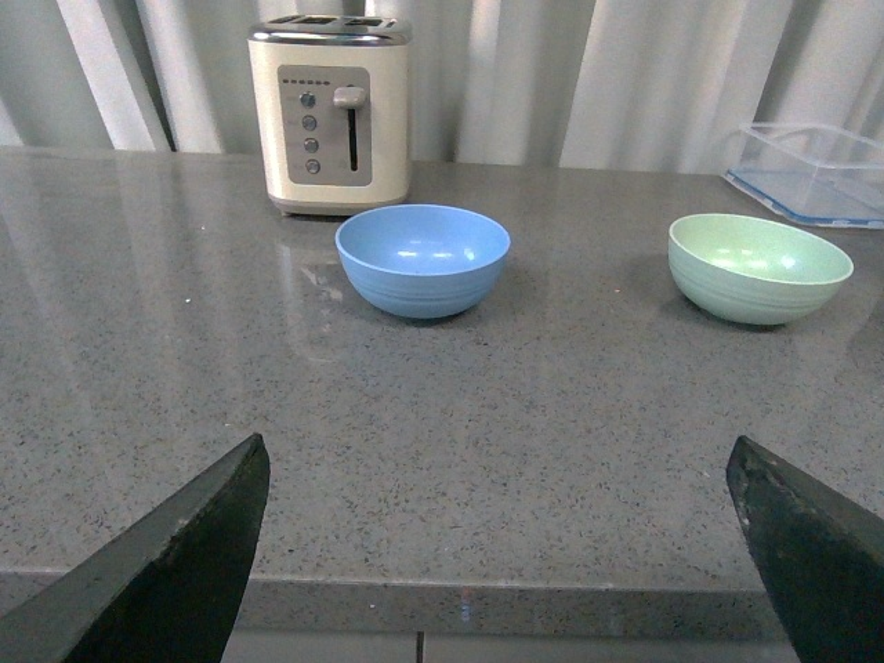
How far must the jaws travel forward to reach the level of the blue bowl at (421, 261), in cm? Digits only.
37.5
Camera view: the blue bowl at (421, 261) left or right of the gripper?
left
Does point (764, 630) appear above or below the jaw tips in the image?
below
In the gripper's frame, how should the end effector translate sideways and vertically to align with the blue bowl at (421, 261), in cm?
2.6 left and 11.3 down
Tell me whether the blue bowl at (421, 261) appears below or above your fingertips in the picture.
above
